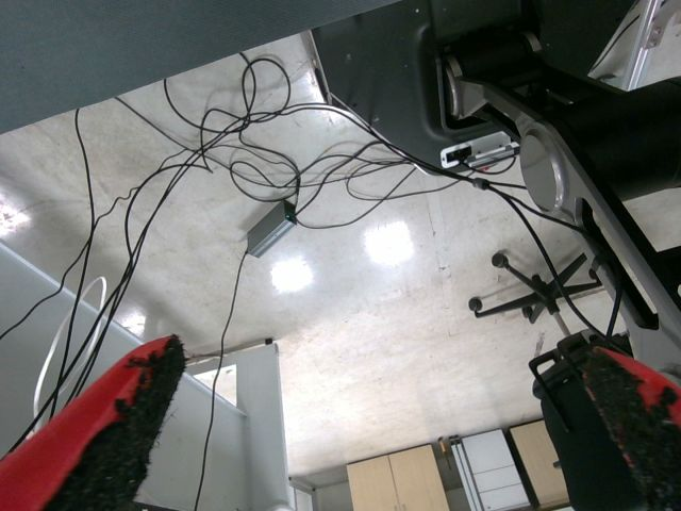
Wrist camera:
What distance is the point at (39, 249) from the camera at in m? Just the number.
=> 1.38
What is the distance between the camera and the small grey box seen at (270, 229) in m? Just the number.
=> 1.38
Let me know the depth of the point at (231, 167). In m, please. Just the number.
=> 1.27
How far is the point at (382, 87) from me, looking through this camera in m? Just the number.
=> 0.82
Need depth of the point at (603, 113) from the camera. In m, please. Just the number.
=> 0.46
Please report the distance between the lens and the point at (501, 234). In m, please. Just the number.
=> 1.76
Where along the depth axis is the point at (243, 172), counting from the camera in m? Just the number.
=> 1.29
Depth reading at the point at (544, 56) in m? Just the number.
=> 0.81
